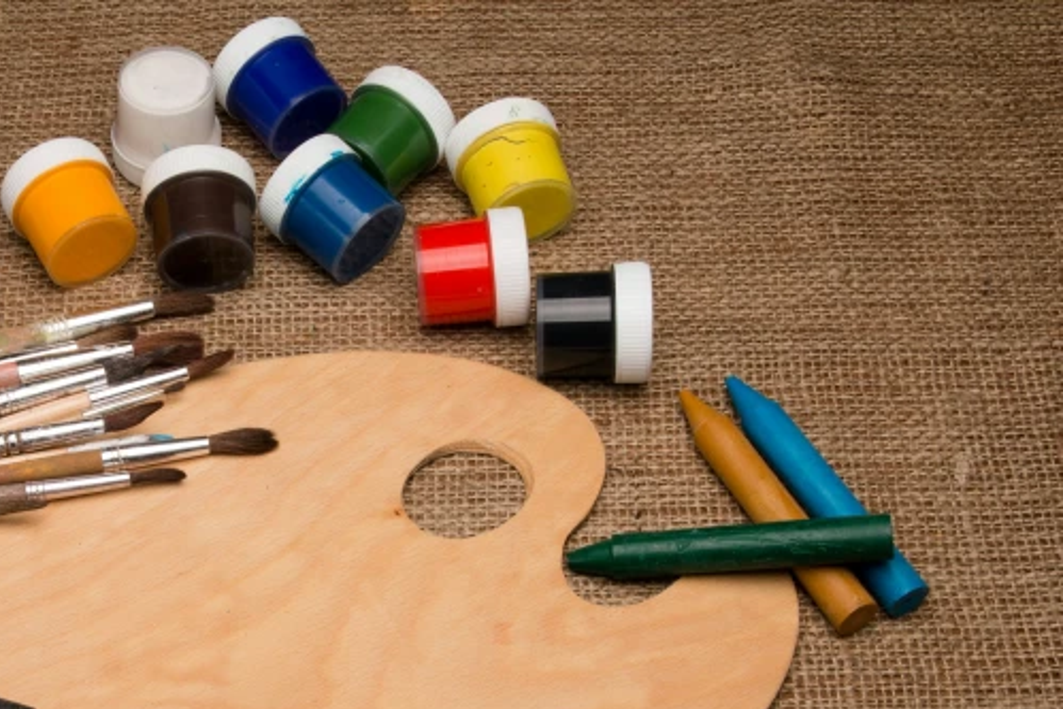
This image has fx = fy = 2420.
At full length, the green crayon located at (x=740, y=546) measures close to 9 centimeters.
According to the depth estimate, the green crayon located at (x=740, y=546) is 68 centimeters from the camera.
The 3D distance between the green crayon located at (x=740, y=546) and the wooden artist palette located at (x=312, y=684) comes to 13 centimeters.
